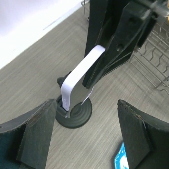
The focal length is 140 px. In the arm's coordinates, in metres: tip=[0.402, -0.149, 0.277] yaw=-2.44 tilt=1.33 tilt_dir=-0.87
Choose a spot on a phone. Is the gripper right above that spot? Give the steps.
Phone: at (79, 75)
Spot straight below the gripper: (88, 133)
Gap right in the image ≈ -0.006 m
Gap up in the image ≈ 0.022 m
Image right, in the arm's axes = (cos(yaw), sin(yaw)) = (cos(-2.44), sin(-2.44)) = (-0.764, -0.645)
Image up, in the arm's axes = (-sin(yaw), cos(yaw)) = (0.645, -0.764)
Move = gap right × image right + gap up × image up = -0.006 × (-0.764, -0.645) + 0.022 × (0.645, -0.764) = (0.019, -0.013) m
New position = tip + move = (0.402, -0.149) + (0.019, -0.013) = (0.421, -0.162) m
Length of the move = √(0.019² + (-0.013)²) = 0.023 m
Lined up (within 0.02 m)? 0.023 ≥ 0.02, so no
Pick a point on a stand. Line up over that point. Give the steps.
Stand: at (76, 114)
Spot straight below the gripper: (88, 133)
Gap right in the image ≈ -0.034 m
Gap up in the image ≈ 0.050 m
Image right, in the arm's axes = (cos(yaw), sin(yaw)) = (cos(-2.44), sin(-2.44)) = (-0.764, -0.645)
Image up, in the arm's axes = (-sin(yaw), cos(yaw)) = (0.645, -0.764)
Move = gap right × image right + gap up × image up = -0.034 × (-0.764, -0.645) + 0.050 × (0.645, -0.764) = (0.058, -0.016) m
New position = tip + move = (0.402, -0.149) + (0.058, -0.016) = (0.460, -0.165) m
Length of the move = √(0.058² + (-0.016)²) = 0.060 m
Lined up before the move (within 0.02 m)? 0.060 ≥ 0.02, so no
